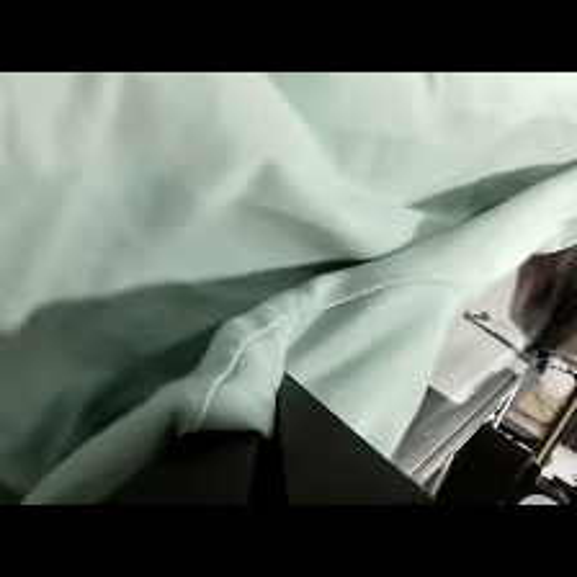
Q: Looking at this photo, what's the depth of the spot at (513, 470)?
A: 0.738 m or so.
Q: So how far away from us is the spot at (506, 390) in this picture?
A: I'd estimate 0.868 m.
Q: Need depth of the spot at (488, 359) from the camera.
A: Estimated at 0.731 m.
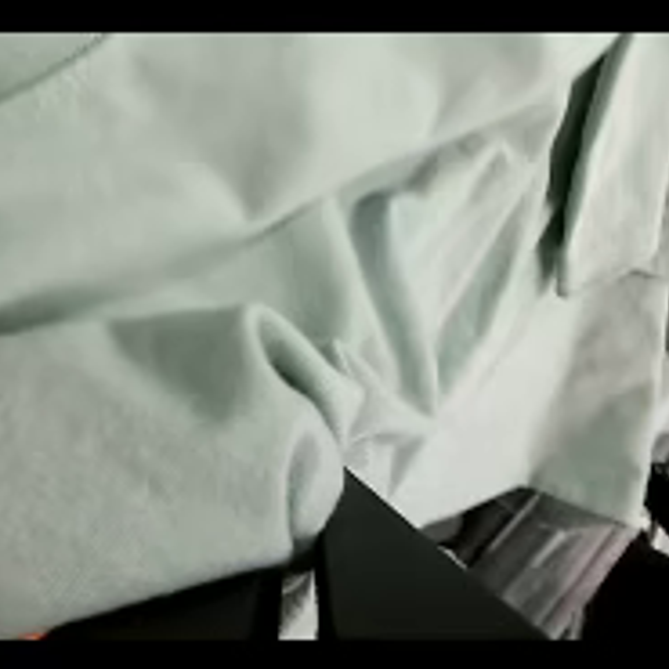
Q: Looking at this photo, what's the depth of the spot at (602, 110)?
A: 0.337 m or so.
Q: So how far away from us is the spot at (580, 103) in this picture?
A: I'd estimate 0.336 m.
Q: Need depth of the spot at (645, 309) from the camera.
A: Estimated at 0.449 m.
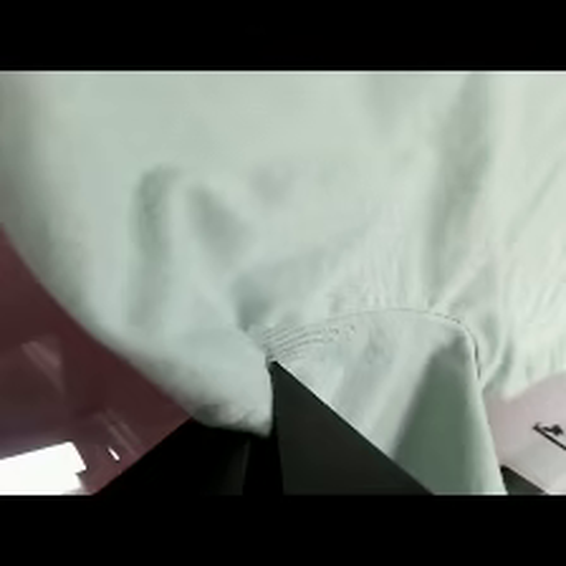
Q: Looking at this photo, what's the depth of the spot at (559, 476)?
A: 0.536 m or so.
